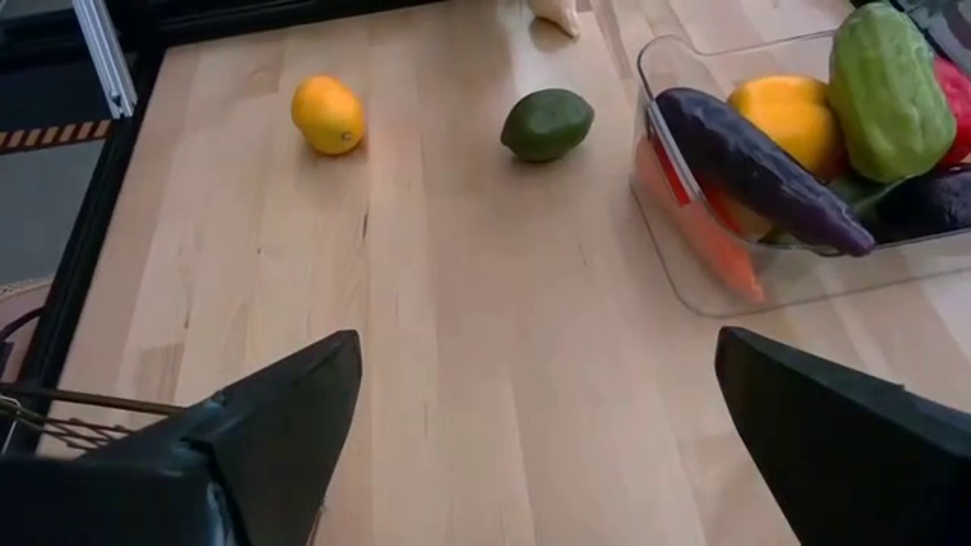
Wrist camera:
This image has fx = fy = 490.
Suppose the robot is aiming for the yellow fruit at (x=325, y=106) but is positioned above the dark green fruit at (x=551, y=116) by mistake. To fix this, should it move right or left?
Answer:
left
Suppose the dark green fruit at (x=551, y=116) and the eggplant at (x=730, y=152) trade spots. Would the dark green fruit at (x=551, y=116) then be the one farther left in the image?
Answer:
no
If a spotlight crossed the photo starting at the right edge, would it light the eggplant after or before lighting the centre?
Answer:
before
